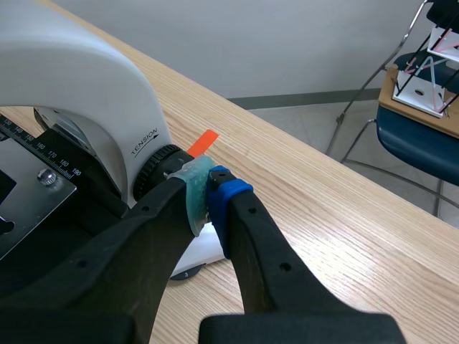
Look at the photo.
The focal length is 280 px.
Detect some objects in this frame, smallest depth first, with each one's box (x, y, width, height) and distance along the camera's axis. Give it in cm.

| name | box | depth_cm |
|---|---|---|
| white microscope | [0, 0, 223, 279] | 15.5 |
| blue chair | [341, 54, 118, 162] | 83.2 |
| wooden board | [379, 68, 80, 70] | 96.2 |

